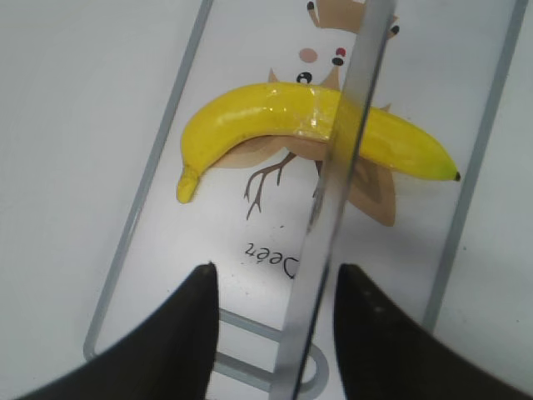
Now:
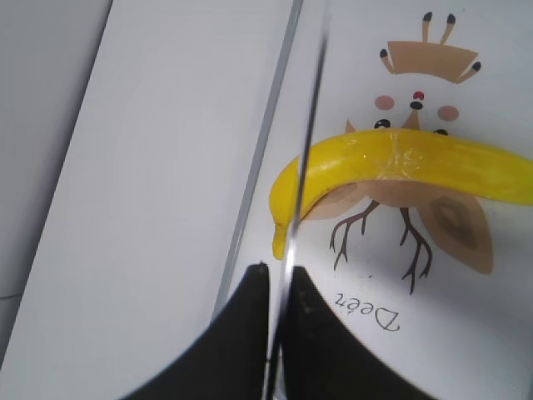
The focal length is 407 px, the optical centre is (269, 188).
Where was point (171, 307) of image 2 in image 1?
[63, 257]
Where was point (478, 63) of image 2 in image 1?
[396, 27]
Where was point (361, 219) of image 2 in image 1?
[277, 170]
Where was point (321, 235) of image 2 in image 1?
[235, 184]
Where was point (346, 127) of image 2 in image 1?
[269, 76]
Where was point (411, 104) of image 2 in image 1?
[333, 60]
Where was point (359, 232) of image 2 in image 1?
[274, 183]
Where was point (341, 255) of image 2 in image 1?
[255, 205]
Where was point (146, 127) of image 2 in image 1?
[45, 54]
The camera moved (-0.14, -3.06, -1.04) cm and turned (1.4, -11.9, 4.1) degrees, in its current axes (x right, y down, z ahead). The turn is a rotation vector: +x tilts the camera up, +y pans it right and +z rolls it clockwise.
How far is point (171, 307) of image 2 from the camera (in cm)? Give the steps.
Same point in image 1: (63, 257)
Lens distortion: small
With the camera's turn undone = (63, 257) rotated by (-1.4, 11.9, -4.1) degrees = (165, 272)
Disparity in y = 272 - 307 = -35 px
Pixels from centre = 272 - 188 = 84 px
Depth = (focal length * move down - pixels from centre * move ahead) / disparity = (407 * (-3.06) - 84 * (-1.04)) / (-35) = (-1245.42 - (-87.36)) / (-35) = -1158.06 / (-35) = 33.1 cm
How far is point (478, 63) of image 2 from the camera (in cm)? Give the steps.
Same point in image 1: (396, 27)
Lens distortion: small
With the camera's turn undone = (396, 27) rotated by (-1.4, 11.9, -4.1) degrees = (482, 12)
Disparity in y = 12 - 63 = -51 px
Pixels from centre = 12 - 188 = -176 px
Depth = (focal length * move down - pixels from centre * move ahead) / disparity = (407 * (-3.06) - (-176) * (-1.04)) / (-51) = (-1245.42 - 183.04) / (-51) = -1428.46 / (-51) = 28.0 cm
